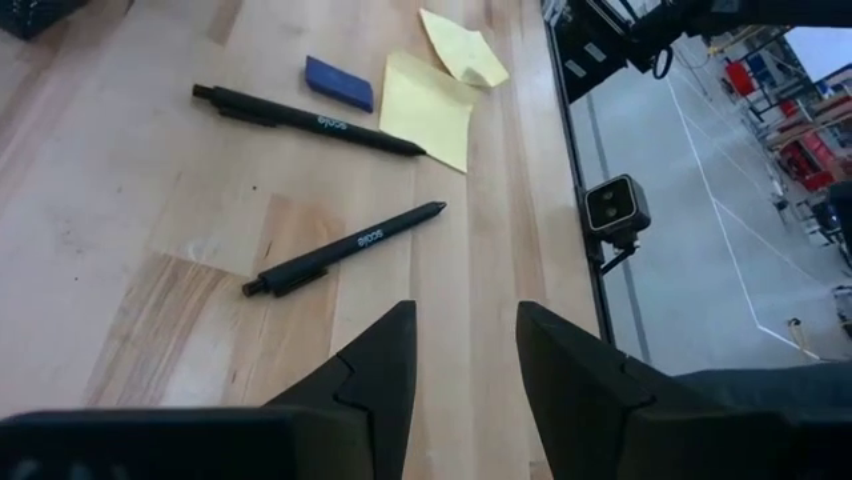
Is the blue eraser @ (338, 82) positioned to the left or right of the gripper in this frame? -> left
Going 10 in along the direction the fingers point: short of the blue eraser @ (338, 82) still? Yes or no? -> No
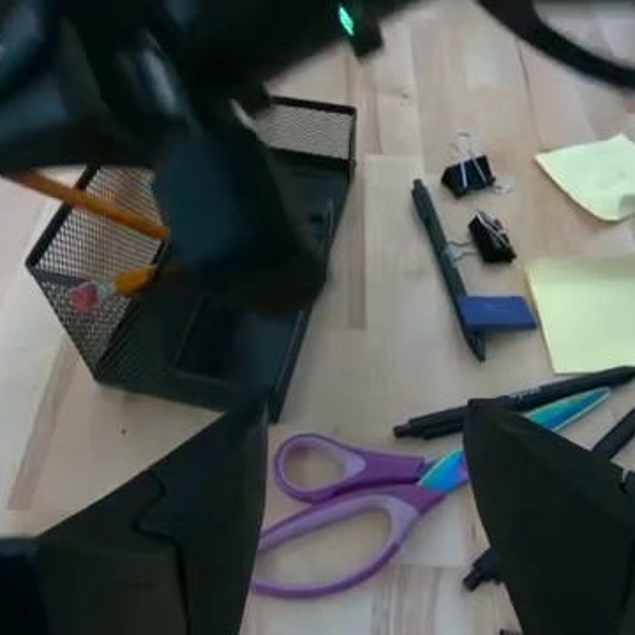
Is the blue-ended pen @ (454, 265) positioned to the left or right of the gripper in this frame? -> right
Going 5.1 in along the direction the fingers point: short of the blue-ended pen @ (454, 265) still? Yes or no? -> Yes
